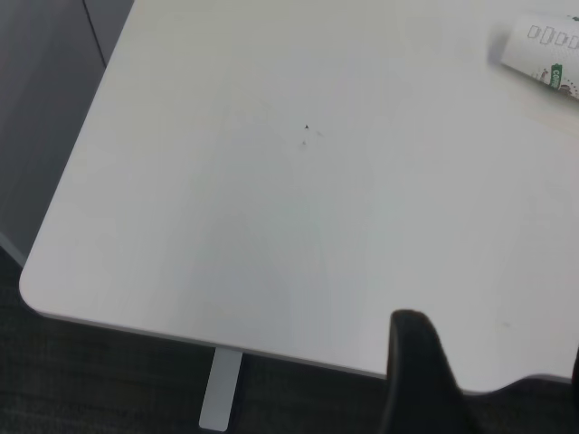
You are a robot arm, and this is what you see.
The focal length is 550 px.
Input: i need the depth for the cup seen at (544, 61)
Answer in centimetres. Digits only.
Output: 58.3
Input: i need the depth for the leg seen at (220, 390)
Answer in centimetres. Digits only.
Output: 111.4
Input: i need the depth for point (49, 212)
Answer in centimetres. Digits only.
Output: 52.3
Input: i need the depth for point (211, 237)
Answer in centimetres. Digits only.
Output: 51.6
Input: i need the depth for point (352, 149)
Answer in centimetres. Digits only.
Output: 56.5
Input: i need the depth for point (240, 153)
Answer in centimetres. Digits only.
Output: 55.8
